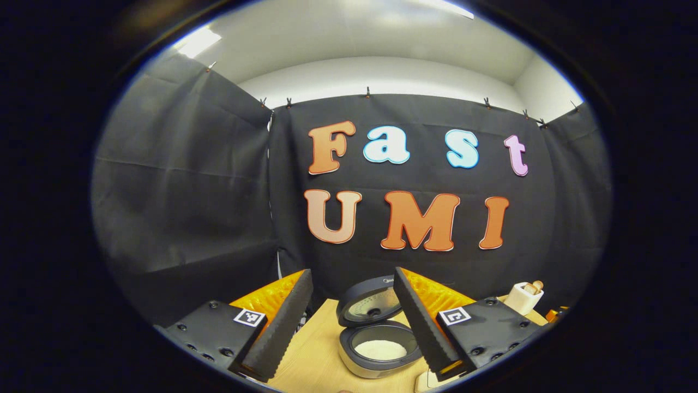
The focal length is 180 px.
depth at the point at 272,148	976 mm
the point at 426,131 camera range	767 mm
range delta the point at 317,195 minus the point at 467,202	210 mm
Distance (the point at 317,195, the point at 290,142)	426 mm
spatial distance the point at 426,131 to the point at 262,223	1044 mm
